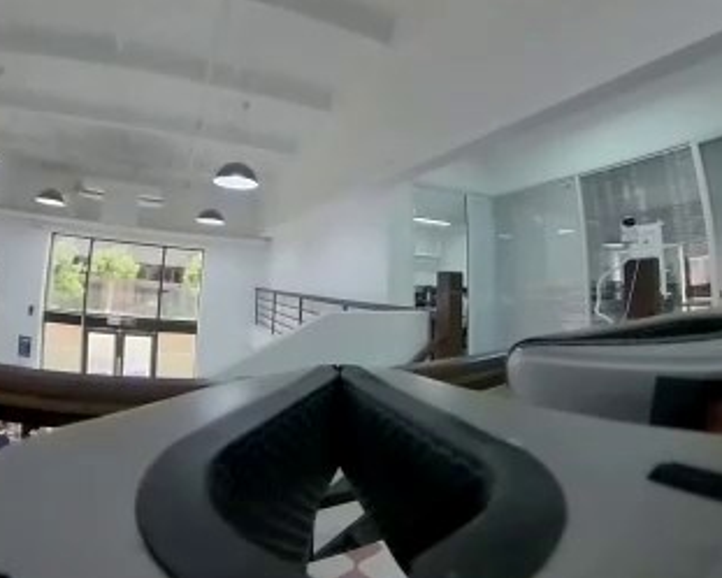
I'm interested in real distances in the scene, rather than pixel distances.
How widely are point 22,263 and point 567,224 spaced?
8694 mm

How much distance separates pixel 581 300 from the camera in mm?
3618

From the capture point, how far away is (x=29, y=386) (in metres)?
0.383

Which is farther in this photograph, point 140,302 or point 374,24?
point 140,302

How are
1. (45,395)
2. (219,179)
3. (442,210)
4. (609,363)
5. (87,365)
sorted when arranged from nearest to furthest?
(609,363) < (45,395) < (219,179) < (442,210) < (87,365)

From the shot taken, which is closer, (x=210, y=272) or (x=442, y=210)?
(x=442, y=210)

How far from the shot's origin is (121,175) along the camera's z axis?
16.905 ft

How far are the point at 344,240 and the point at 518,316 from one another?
237.4cm

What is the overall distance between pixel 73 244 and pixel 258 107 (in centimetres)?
453.9

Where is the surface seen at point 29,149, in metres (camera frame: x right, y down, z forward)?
(-5.565, -1.999, 4.091)

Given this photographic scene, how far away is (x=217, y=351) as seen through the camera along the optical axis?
20.563ft

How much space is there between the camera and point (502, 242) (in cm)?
443.5

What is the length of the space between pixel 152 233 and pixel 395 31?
212.34 inches

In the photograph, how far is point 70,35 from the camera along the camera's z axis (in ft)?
8.084

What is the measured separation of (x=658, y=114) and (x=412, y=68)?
2368mm

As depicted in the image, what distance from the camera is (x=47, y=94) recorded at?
3183mm

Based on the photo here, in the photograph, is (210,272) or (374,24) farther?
(210,272)

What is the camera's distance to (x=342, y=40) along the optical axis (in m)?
2.977

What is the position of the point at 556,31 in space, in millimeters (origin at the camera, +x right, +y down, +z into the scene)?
(1216, -1460, 1580)

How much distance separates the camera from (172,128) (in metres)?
4.198

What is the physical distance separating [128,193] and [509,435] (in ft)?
22.432

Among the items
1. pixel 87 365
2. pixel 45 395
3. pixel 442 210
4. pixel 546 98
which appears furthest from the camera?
pixel 87 365

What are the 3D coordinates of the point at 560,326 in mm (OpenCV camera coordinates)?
(2267, 499, 3836)
